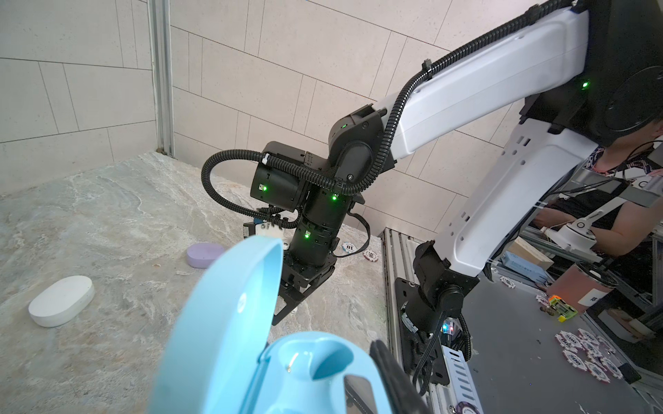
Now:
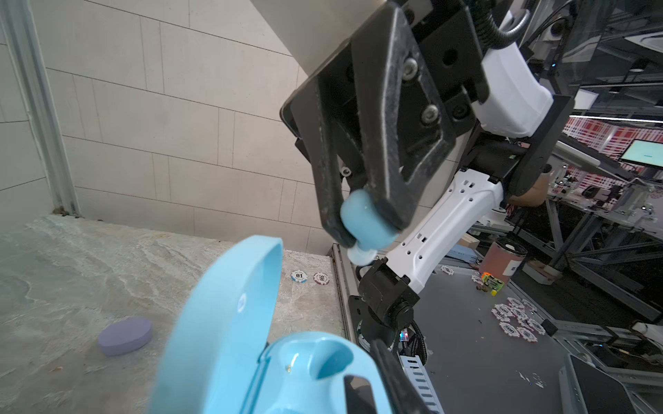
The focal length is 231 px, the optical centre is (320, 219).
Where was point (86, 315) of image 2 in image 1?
[177, 233]
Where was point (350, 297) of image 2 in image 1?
[397, 279]
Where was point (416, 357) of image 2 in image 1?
[459, 352]
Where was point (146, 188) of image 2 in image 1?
[228, 142]
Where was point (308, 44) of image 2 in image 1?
moved
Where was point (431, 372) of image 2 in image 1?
[474, 370]
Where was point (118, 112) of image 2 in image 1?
[218, 70]
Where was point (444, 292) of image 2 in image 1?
[501, 303]
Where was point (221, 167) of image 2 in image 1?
[294, 133]
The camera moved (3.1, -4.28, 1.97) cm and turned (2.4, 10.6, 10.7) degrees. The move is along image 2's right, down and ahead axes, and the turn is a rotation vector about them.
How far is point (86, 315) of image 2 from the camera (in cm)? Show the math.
Same point in image 1: (177, 233)
Lens distortion: small, but non-square pixels can throw off triangulation
Depth by eye ≈ 37.3 cm
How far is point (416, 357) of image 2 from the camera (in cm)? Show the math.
Same point in image 1: (459, 352)
Lens distortion: small, but non-square pixels can throw off triangulation
Depth by eye ≈ 43.1 cm
